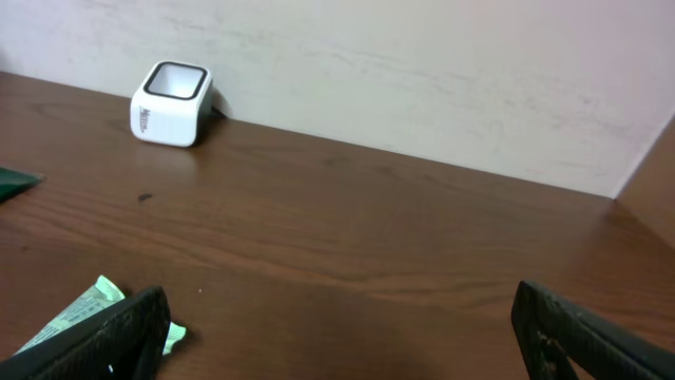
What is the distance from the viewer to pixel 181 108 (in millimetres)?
464

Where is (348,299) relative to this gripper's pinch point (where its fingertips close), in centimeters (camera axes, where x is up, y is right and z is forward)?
(-6.6, 1.3, 21.8)

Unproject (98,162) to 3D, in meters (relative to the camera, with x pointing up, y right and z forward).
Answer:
(0.032, -0.289, 0.415)

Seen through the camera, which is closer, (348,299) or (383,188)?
(348,299)

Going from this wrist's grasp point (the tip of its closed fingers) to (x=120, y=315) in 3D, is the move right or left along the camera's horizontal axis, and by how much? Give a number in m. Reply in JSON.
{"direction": "left", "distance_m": 0.047}

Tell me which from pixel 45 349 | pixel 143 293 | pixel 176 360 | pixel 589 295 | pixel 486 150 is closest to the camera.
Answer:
pixel 45 349

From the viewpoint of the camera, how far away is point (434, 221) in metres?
0.46

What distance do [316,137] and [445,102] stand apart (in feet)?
0.75

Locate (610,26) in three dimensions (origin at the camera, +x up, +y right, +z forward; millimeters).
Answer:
(244, 417, 513)

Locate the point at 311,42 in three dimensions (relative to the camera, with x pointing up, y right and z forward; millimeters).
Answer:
(231, -36, 541)

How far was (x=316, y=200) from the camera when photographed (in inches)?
17.42

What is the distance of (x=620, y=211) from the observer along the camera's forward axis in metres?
0.61

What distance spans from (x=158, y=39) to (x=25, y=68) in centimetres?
25.0

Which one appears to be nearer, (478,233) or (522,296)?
(522,296)

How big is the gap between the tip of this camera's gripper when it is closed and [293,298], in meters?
0.22

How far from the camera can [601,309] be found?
372 mm

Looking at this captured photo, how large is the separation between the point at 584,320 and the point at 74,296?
0.32 metres

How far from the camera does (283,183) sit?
46.2cm

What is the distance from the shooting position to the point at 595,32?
51.7 centimetres

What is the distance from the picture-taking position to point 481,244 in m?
0.43

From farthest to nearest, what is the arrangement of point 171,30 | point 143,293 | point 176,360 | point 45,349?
point 171,30
point 176,360
point 143,293
point 45,349

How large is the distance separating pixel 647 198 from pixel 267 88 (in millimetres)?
694

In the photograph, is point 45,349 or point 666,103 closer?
point 45,349

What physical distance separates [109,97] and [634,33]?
2.779ft

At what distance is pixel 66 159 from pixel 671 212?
2.924 ft

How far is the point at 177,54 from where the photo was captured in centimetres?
55.9

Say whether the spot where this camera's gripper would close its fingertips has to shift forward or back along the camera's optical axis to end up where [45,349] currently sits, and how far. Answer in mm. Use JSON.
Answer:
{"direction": "back", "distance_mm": 33}
